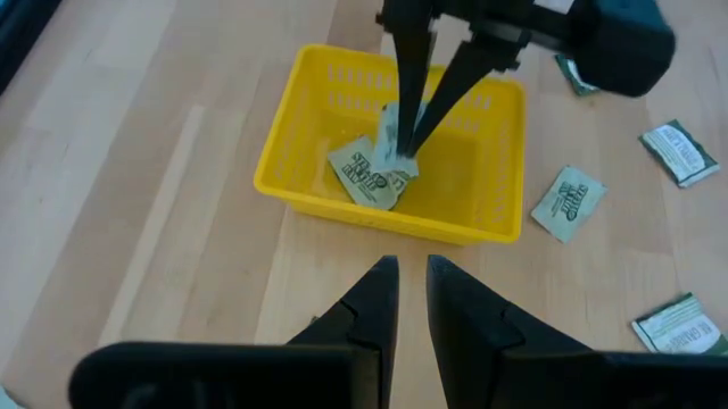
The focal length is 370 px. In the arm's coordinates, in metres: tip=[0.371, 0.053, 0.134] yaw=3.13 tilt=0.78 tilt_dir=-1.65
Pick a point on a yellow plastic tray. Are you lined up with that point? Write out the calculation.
Yellow plastic tray: at (458, 206)
Going straight down, the gripper lands at: (370, 328)
Error right in the picture: about 0.064 m
Error up in the picture: about 0.085 m
Picture right, in the arm's axes = (cos(yaw), sin(yaw)) = (cos(3.13), sin(3.13)) = (-1.000, 0.012)
Picture up, in the arm's axes = (-sin(yaw), cos(yaw)) = (-0.012, -1.000)
Move = error right * picture right + error up * picture up = 0.064 * (-1.000, 0.012) + 0.085 * (-0.012, -1.000) = (-0.065, -0.084) m
New position = tip + move = (0.371, 0.053) + (-0.065, -0.084) = (0.306, -0.031) m
Distance to move = sqrt((-0.065)^2 + (-0.084)^2) = 0.106 m
Lined up (within 0.02 m)? 0.106 >= 0.02, so no
